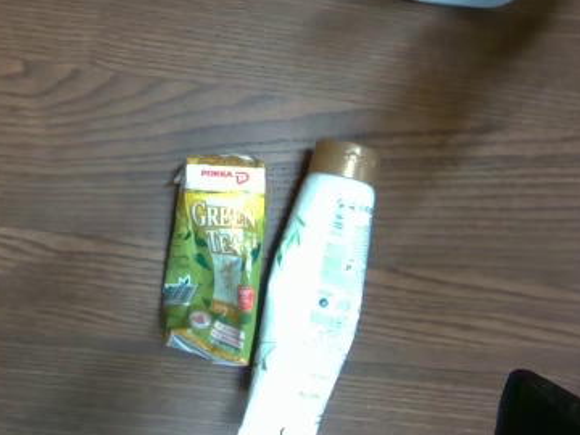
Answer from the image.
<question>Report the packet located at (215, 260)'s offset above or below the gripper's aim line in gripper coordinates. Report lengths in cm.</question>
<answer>Move the gripper 10.4 centimeters down.</answer>
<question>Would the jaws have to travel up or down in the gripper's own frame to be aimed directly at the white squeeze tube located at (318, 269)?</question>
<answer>Move down.</answer>
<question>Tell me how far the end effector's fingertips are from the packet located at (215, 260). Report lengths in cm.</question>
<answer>Approximately 24.4 centimeters.</answer>
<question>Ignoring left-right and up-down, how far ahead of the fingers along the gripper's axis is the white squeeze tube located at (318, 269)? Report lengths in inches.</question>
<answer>9.0 inches along the approach axis.</answer>
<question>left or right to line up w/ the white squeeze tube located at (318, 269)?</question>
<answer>I'm going with right.</answer>
